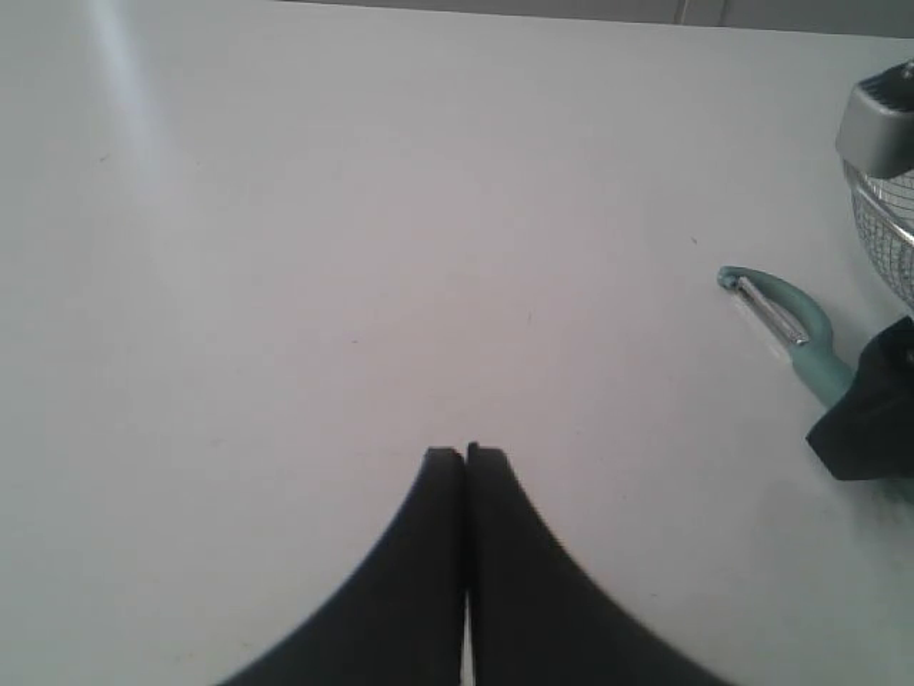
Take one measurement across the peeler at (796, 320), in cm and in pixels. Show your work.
Physical span ≈ 2.5 cm
Opposite edges: (778, 336), (817, 303)
Span in the image = √((817 - 778)² + (336 - 303)²) = 51 px
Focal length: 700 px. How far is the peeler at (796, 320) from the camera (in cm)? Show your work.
Depth = focal length · physical span / span in the image = 700 · 2.5 / 51 = 34.3 cm
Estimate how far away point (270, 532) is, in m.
0.255
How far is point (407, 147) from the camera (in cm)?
47.5
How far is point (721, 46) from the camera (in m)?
0.647
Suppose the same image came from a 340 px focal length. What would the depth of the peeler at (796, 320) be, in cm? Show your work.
Depth = focal length · physical span / span in the image = 340 · 2.5 / 51 = 16.7 cm
